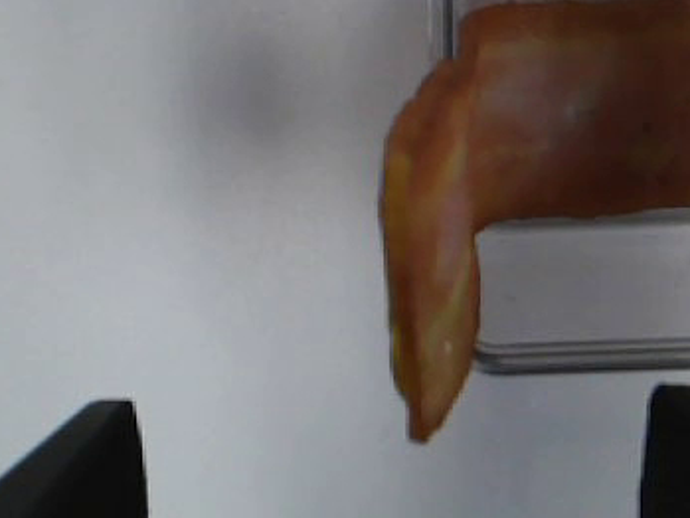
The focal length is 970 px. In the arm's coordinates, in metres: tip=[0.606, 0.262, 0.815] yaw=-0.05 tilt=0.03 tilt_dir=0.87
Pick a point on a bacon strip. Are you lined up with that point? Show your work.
Bacon strip: at (550, 139)
Spot straight below the gripper: (371, 224)
Gap right in the picture ≈ 0.034 m
Gap up in the picture ≈ 0.020 m
Picture right, in the arm's axes = (cos(yaw), sin(yaw)) = (cos(-0.05), sin(-0.05)) = (0.999, -0.050)
Picture up, in the arm's axes = (-sin(yaw), cos(yaw)) = (0.050, 0.999)
Move = gap right × picture right + gap up × picture up = 0.034 × (0.999, -0.050) + 0.020 × (0.050, 0.999) = (0.035, 0.018) m
New position = tip + move = (0.606, 0.262) + (0.035, 0.018) = (0.641, 0.280) m
Distance to move = √(0.035² + 0.018²) = 0.039 m
Lined up (within 0.02 m)? 0.039 ≥ 0.02, so no
